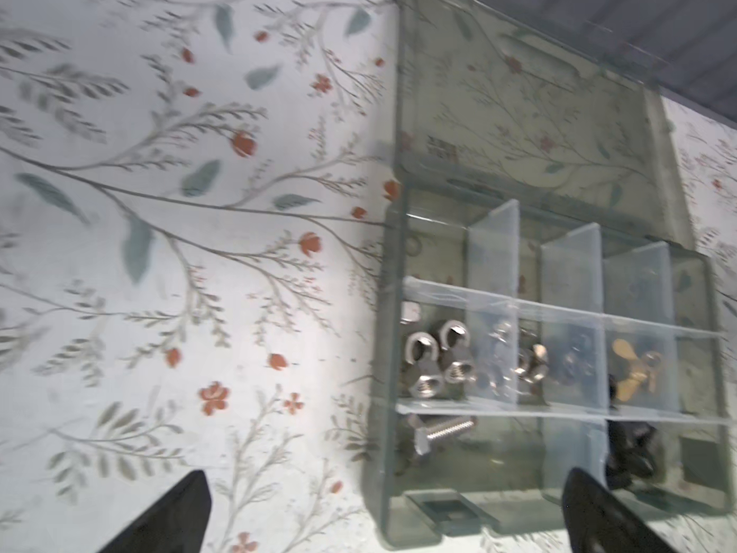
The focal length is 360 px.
The depth of the silver bolt at <442, 429> is 0.229m.
The spot at pixel <642, 219> has a depth from the camera of 0.352m.
Comparing how far the spot at pixel <4, 455> and the spot at pixel <518, 36> are from the camera, the farther is the spot at pixel <518, 36>.
The vector from the spot at pixel <448, 40> to the silver bolt at <442, 429> has a length of 0.296m.
distance from the spot at pixel <238, 88> to the spot at pixel <270, 152> is roughly 0.045m
The additional distance from the camera to the spot at pixel <448, 40>, beyond the spot at pixel <238, 88>, is 0.062m.
